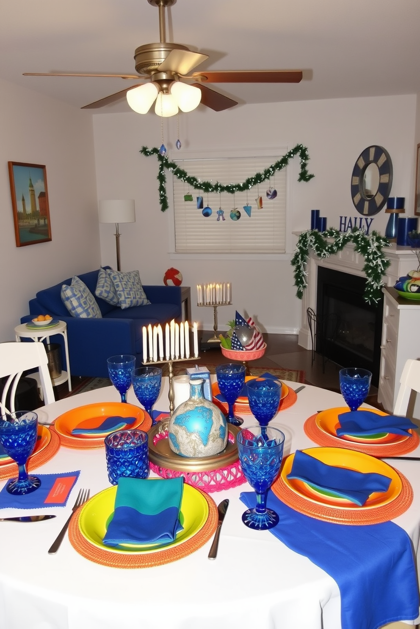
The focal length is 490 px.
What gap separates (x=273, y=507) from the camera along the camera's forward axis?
4.05 feet

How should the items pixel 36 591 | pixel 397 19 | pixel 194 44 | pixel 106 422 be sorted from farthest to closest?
pixel 194 44
pixel 397 19
pixel 106 422
pixel 36 591

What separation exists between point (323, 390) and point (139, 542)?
3.92 ft

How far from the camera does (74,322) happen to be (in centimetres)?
421

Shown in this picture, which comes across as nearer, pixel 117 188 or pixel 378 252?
pixel 378 252

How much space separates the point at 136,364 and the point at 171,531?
11.2ft

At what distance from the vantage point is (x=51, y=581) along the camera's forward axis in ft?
3.31

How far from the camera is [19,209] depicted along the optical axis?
4.43 m

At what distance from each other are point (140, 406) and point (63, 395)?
2479mm

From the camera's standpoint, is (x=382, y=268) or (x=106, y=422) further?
(x=382, y=268)

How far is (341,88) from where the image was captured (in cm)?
478

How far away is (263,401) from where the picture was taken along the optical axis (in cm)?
155

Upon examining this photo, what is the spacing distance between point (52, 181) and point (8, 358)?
3403mm

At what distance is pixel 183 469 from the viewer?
135cm

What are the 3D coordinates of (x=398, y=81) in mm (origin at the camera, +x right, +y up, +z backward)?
(1739, 2149, -4547)

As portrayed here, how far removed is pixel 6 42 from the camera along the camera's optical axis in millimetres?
3291

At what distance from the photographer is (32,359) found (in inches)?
84.8

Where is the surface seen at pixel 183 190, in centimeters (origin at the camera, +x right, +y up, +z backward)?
(-31, 151, -595)

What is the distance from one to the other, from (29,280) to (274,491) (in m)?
3.95

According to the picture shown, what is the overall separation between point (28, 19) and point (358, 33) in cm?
205

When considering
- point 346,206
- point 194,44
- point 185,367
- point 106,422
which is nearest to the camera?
point 106,422

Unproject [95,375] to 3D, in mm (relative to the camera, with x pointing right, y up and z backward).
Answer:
(-992, -528, -4258)

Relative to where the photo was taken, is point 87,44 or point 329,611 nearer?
point 329,611
